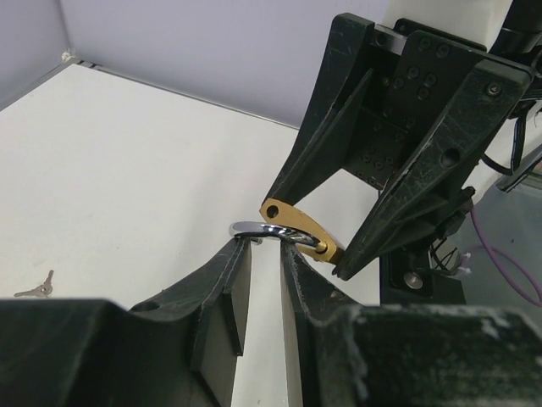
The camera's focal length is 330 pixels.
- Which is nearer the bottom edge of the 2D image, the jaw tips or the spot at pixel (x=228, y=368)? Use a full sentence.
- The spot at pixel (x=228, y=368) is closer to the bottom edge than the jaw tips.
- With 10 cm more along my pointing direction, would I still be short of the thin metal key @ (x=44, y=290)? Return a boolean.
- false
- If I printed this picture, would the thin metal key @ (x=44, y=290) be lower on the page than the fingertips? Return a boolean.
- True.
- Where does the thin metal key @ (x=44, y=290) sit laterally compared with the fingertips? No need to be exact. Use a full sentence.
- Centering the tool tip on the thin metal key @ (x=44, y=290) calls for a sideways translation of 28 cm to the left.
